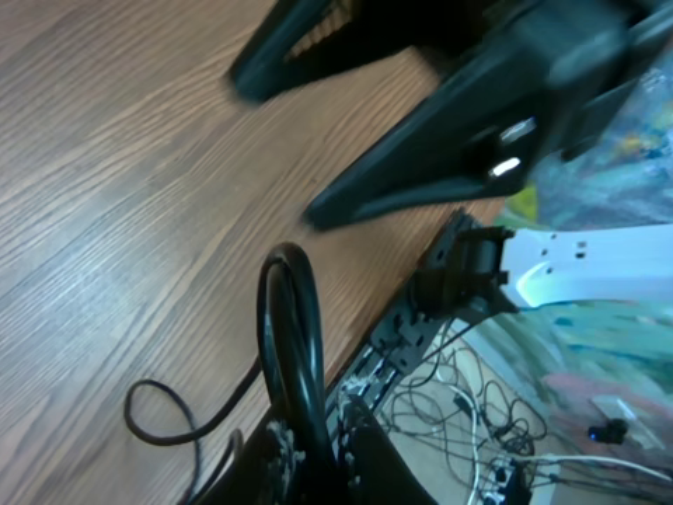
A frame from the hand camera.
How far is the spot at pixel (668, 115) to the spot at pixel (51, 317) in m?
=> 0.981 m
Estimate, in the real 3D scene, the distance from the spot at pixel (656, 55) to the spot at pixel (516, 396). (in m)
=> ~1.814 m
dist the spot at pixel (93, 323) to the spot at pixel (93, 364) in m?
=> Straight line: 0.037 m.
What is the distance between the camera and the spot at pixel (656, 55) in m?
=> That's 0.117 m.
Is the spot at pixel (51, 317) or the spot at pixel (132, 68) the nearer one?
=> The spot at pixel (51, 317), it seems.
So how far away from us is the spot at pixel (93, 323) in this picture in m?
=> I'd estimate 0.421 m.
